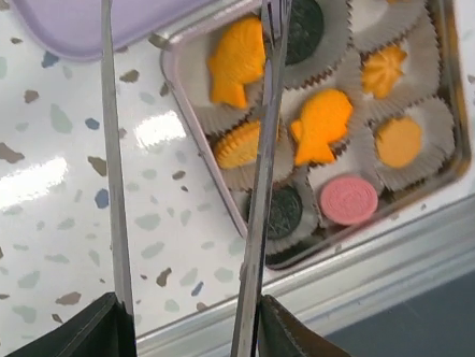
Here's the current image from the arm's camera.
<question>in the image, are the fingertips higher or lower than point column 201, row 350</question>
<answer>higher</answer>
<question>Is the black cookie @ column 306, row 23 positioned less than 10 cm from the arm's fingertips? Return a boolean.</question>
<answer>false</answer>
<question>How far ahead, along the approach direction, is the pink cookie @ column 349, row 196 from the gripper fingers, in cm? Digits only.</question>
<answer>16.6</answer>
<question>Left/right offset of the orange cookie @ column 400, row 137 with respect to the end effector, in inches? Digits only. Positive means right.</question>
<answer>6.3</answer>
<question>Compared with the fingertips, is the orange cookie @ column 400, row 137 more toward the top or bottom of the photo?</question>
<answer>top</answer>
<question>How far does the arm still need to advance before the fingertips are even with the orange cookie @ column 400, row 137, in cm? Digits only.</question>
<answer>19.6</answer>
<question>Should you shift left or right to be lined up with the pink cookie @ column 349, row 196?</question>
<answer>right</answer>
